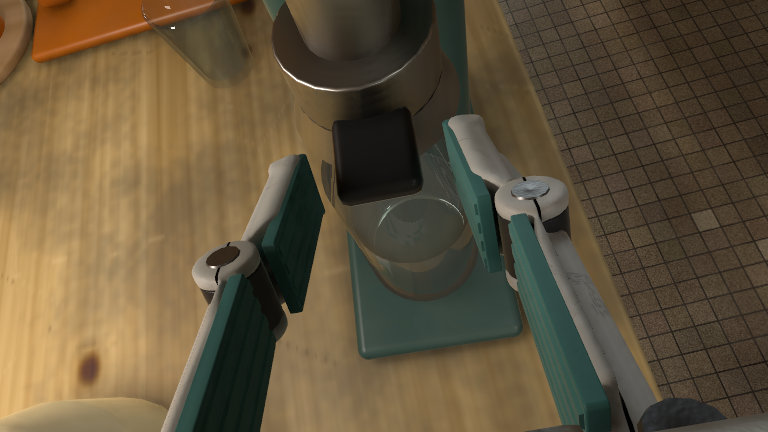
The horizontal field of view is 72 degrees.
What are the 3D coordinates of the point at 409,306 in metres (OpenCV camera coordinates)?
(0.019, 0.066, 0.385)

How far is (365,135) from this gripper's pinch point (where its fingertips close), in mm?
25

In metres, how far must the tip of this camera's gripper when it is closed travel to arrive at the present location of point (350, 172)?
0.01

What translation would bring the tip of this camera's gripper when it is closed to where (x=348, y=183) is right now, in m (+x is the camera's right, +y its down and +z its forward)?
(-0.011, -0.003, 0.006)

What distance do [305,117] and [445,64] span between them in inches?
2.33

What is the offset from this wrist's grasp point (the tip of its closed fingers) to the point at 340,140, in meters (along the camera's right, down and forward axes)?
(-0.015, -0.018, 0.014)

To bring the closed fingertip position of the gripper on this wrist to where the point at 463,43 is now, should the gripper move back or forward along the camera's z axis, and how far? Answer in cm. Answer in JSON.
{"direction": "forward", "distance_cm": 13.6}

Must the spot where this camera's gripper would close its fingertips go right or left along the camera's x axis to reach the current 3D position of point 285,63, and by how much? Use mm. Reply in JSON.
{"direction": "left", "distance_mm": 33}

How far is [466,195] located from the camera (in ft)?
0.48

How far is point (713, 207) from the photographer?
129.4 cm

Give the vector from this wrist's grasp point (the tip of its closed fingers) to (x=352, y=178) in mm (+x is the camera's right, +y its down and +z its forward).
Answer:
(-10, -5, 7)

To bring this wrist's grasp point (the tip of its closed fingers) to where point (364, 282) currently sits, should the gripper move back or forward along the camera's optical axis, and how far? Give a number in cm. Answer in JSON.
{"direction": "forward", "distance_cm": 22.6}

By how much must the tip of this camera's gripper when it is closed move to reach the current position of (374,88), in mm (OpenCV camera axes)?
(-2, -34, 3)

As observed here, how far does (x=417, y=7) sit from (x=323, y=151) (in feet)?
0.21

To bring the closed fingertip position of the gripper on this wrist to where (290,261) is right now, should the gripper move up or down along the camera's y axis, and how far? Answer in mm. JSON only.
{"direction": "down", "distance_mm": 20}

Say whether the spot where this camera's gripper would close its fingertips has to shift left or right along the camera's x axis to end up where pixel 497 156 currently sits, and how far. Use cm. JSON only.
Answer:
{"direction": "right", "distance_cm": 3.2}

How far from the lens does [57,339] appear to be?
0.44 meters

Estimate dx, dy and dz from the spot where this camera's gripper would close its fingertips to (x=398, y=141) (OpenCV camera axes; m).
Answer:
(0.006, -0.017, 0.010)

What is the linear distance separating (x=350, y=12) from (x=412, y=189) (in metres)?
0.06

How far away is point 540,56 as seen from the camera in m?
1.57
